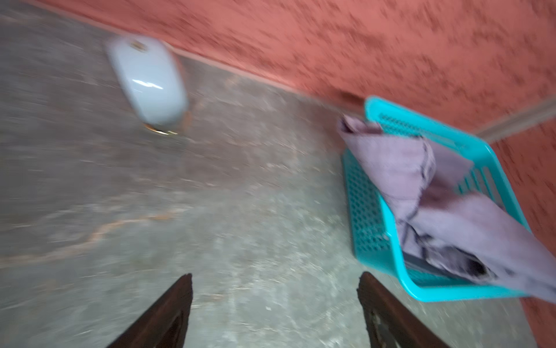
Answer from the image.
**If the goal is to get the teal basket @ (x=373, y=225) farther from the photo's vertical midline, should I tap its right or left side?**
left

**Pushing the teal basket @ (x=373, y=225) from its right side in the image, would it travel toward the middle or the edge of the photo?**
the middle

